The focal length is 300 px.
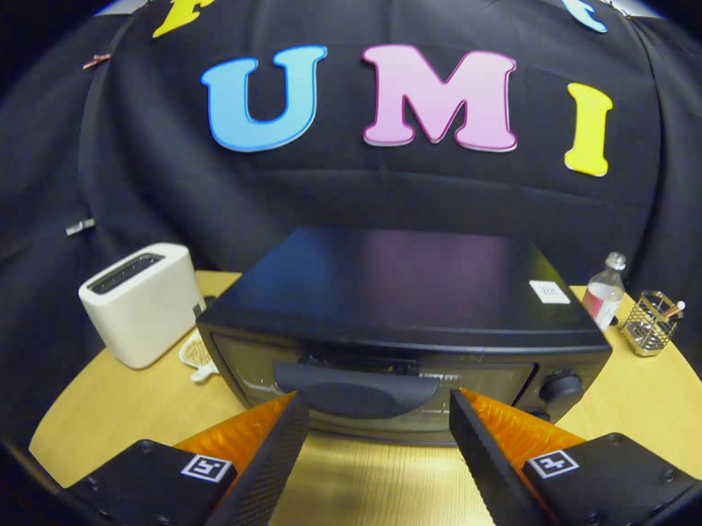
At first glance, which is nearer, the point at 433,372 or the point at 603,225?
the point at 433,372

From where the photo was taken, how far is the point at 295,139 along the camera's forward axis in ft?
2.198

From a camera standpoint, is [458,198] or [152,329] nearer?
[152,329]

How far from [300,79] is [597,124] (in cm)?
83.6

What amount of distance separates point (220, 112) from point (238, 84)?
0.097m

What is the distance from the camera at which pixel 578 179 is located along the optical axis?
62.8cm

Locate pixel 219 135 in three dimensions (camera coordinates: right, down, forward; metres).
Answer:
(-0.353, -0.388, 0.669)

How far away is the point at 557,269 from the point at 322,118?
2.703 feet

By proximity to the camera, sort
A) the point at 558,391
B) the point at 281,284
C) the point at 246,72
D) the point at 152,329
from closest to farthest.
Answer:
1. the point at 558,391
2. the point at 281,284
3. the point at 152,329
4. the point at 246,72

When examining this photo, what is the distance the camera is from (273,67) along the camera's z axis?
58.6cm

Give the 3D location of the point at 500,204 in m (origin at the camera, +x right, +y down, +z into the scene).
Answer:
(0.384, -0.180, 0.693)

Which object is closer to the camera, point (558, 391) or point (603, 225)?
point (558, 391)

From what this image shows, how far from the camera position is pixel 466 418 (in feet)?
0.345

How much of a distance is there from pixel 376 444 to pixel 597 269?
941mm

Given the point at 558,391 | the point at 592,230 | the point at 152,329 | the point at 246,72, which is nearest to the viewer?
the point at 558,391

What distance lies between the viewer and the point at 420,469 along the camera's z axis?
22.6cm

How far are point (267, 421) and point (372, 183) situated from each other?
673 mm

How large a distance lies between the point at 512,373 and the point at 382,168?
62.6cm

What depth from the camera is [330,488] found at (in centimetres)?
21.3

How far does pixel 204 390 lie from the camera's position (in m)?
0.341

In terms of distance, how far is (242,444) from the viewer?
0.282 feet

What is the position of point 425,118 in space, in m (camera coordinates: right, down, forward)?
(0.169, -0.403, 0.624)

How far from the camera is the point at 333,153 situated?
67.9 centimetres
